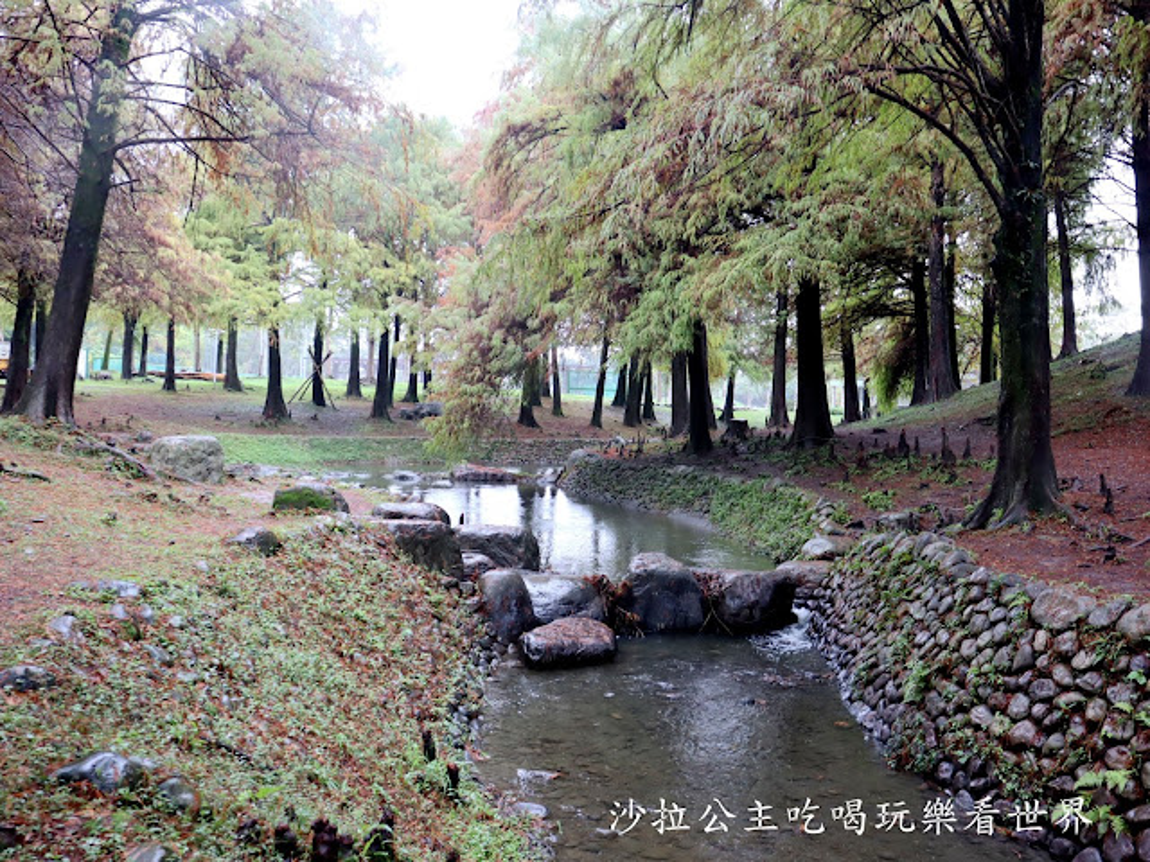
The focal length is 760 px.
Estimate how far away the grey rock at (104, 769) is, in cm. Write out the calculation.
Edges: (55, 776), (152, 765)
Real size ≈ 35.0 cm
Size in the image = √((152 − 55)² + (776 − 765)²) = 98 px
Distance from the camera = focal length × real size ÷ size in the image = 760 × 35.0 ÷ 98 = 271.4 cm
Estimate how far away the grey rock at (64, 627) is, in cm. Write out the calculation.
Edges: (48, 627), (80, 627)
Real size ≈ 15.3 cm
Size in the image = 80 − 48 = 32 px
Distance from the camera = focal length × real size ÷ size in the image = 760 × 15.3 ÷ 32 = 363.4 cm
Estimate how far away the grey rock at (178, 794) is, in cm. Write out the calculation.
Edges: (162, 779), (197, 811)
Real size ≈ 17.0 cm
Size in the image = √((197 − 162)² + (811 − 779)²) = 47 px
Distance from the camera = focal length × real size ÷ size in the image = 760 × 17.0 ÷ 47 = 274.9 cm
